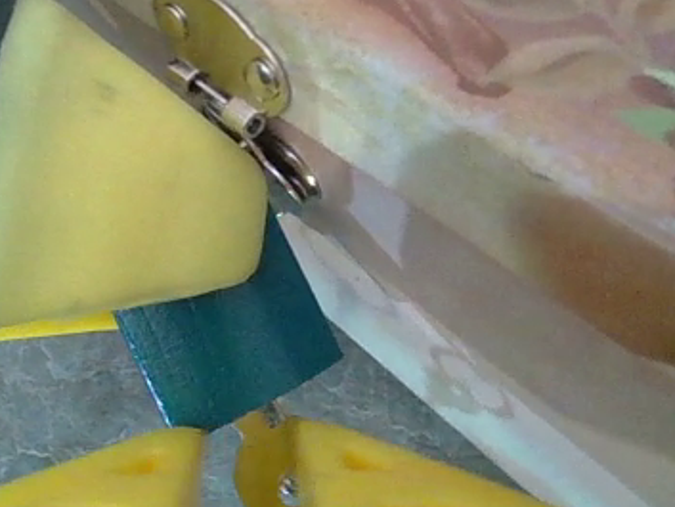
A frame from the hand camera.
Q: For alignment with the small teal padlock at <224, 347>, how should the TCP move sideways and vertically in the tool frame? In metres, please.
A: left 0.003; up 0.013
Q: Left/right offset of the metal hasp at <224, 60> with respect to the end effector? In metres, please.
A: left 0.003
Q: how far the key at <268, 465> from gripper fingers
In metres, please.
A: 0.003
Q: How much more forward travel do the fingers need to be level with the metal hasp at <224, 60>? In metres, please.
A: 0.020
